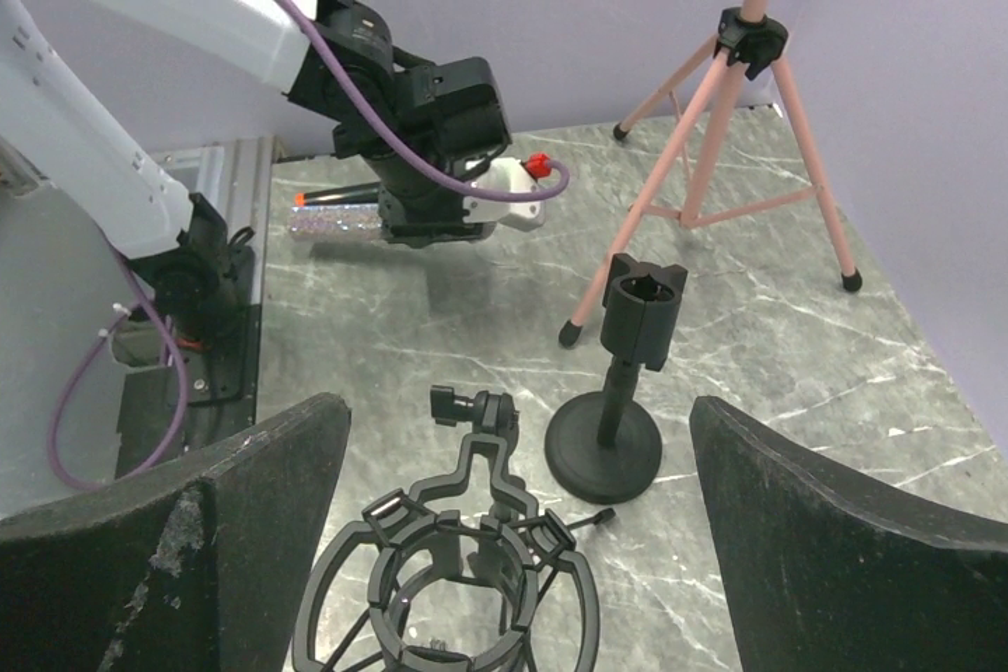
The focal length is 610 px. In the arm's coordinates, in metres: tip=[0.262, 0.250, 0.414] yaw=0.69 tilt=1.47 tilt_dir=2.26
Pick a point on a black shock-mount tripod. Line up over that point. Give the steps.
Black shock-mount tripod: at (454, 574)
Going straight down, the gripper lands at: (517, 517)
Error right in the picture ≈ -0.024 m
Error up in the picture ≈ -0.015 m
Picture right, in the arm's axes = (cos(yaw), sin(yaw)) = (cos(0.69), sin(0.69)) = (0.771, 0.637)
Picture up, in the arm's axes = (-sin(yaw), cos(yaw)) = (-0.637, 0.771)
Move = error right × picture right + error up × picture up = -0.024 × (0.771, 0.637) + (-0.015) × (-0.637, 0.771) = (-0.009, -0.027) m
Target = tip + move = (0.262, 0.250) + (-0.009, -0.027) = (0.253, 0.223) m
Length of the move = √((-0.009)² + (-0.027)²) = 0.028 m
Lined up already (within 0.02 m)? 0.028 ≥ 0.02, so no
